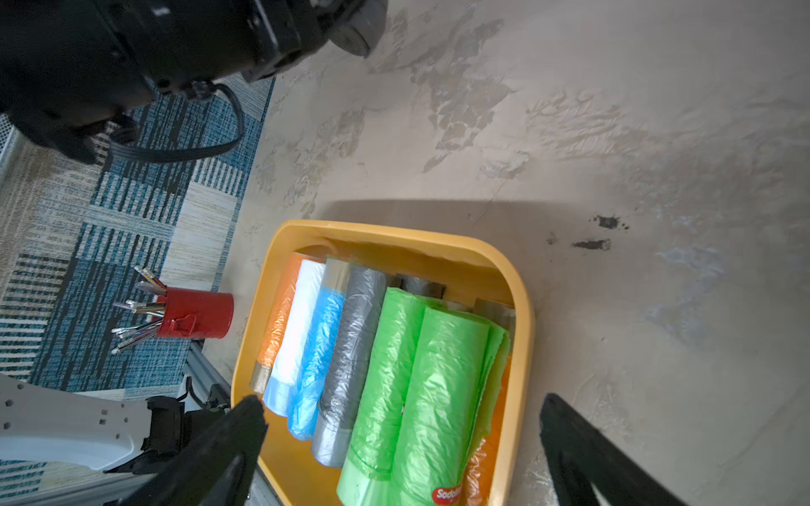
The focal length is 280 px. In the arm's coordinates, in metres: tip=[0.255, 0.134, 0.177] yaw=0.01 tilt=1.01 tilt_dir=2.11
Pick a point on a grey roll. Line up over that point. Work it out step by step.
Grey roll: pixel (367, 287)
Spot straight below the gripper: (502, 393)
Gap right in the picture ≈ -0.102 m
Gap up in the picture ≈ 0.070 m
Picture right, in the arm's axes = (cos(yaw), sin(yaw)) = (cos(0.01), sin(0.01)) = (1.000, 0.010)
Picture up, in the arm's axes = (-sin(yaw), cos(yaw)) = (-0.010, 1.000)
Move = gap right × picture right + gap up × picture up = -0.102 × (1.000, 0.010) + 0.070 × (-0.010, 1.000) = (-0.103, 0.069) m
Target = tip + move = (0.255, 0.134) + (-0.103, 0.069) = (0.152, 0.203) m
Length of the move = √((-0.103)² + 0.069²) = 0.124 m
Lined up already (within 0.02 m)? 0.124 ≥ 0.02, so no
